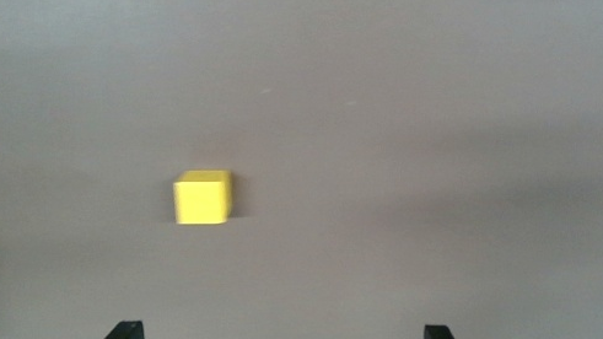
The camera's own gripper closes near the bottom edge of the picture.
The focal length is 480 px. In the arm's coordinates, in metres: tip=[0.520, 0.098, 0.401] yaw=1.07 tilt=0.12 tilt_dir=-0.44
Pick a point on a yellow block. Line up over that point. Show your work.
Yellow block: pixel (203, 192)
Spot straight below the gripper: (304, 134)
Error right in the picture ≈ -0.112 m
Error up in the picture ≈ -0.054 m
Picture right, in the arm's axes = (cos(yaw), sin(yaw)) = (cos(1.07), sin(1.07)) = (0.480, 0.877)
Picture up, in the arm's axes = (-sin(yaw), cos(yaw)) = (-0.877, 0.480)
Move = error right × picture right + error up × picture up = -0.112 × (0.480, 0.877) + (-0.054) × (-0.877, 0.480) = (-0.006, -0.124) m
Goal = tip + move = (0.520, 0.098) + (-0.006, -0.124) = (0.514, -0.026) m
Distance to move = √((-0.006)² + (-0.124)²) = 0.124 m
Lined up to begin with (within 0.02 m)? 0.124 ≥ 0.02, so no
